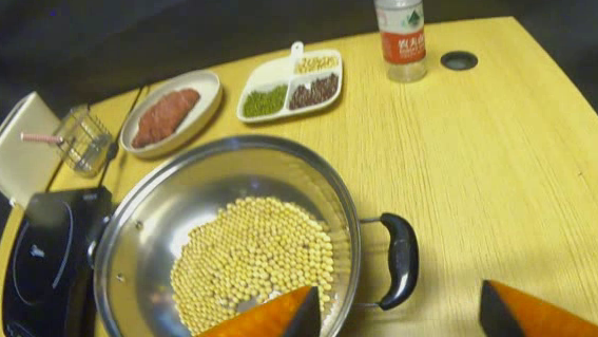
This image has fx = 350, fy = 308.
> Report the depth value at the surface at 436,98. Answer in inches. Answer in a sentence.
I'd estimate 15.6 inches.
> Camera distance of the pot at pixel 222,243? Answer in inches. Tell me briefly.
13.3 inches from the camera.
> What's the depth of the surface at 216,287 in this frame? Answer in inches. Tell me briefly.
12.1 inches, roughly.
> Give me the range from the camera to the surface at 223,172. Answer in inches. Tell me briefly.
Roughly 14.3 inches.
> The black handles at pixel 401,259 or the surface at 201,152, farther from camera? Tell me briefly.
The surface at 201,152.
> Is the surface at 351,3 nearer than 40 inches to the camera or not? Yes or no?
Yes
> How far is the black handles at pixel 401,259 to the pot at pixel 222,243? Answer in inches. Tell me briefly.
About 7.8 inches, straight-line.
